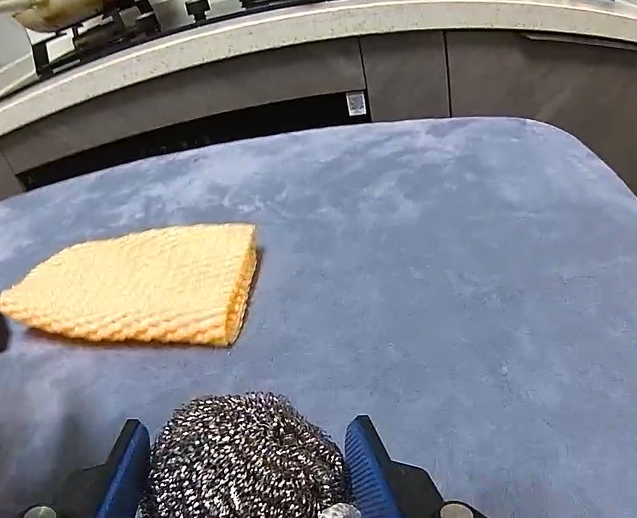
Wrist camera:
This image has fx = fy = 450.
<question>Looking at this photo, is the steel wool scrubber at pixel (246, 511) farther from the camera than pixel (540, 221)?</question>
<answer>No</answer>
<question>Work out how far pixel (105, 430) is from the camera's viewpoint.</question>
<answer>About 15.7 centimeters.</answer>
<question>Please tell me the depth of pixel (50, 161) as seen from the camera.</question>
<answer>Approximately 63.4 centimeters.</answer>
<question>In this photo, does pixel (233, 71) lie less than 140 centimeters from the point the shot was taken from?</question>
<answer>Yes</answer>
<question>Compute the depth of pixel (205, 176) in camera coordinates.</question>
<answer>About 32.1 centimeters from the camera.</answer>
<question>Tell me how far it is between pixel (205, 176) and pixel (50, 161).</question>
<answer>approx 48.3 centimeters</answer>
